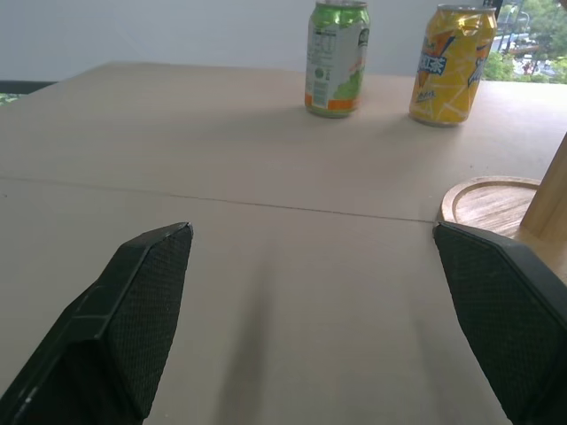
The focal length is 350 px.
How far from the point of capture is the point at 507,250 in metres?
0.07

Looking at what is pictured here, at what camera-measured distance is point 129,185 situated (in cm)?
26.7

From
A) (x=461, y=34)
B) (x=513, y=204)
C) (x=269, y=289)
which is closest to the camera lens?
(x=269, y=289)

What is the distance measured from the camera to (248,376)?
0.469ft

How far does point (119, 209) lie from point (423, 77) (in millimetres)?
327

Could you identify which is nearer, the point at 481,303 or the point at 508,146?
the point at 481,303

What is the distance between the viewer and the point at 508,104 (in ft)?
1.53

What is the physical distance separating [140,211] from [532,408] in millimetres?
228

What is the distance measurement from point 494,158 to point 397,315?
0.24 metres

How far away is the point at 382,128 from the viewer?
0.39 m

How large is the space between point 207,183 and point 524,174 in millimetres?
264

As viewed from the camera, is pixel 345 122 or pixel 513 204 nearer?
pixel 513 204

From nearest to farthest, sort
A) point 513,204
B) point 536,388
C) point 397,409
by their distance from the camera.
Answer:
point 536,388 → point 397,409 → point 513,204

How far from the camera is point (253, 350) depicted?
15.3 cm

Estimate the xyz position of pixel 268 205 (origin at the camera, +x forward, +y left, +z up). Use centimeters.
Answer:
(24.9, 1.0, 0.5)

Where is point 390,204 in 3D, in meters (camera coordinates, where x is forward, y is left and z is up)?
(0.255, -0.076, 0.006)

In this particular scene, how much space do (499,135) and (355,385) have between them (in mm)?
346

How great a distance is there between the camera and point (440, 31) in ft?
1.13

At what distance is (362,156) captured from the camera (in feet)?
1.07

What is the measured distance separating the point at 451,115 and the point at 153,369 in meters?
0.40

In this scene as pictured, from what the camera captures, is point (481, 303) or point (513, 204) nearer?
point (481, 303)

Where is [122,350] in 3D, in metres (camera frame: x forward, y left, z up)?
(0.061, 0.028, -0.024)

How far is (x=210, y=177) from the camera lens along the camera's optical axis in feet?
0.92
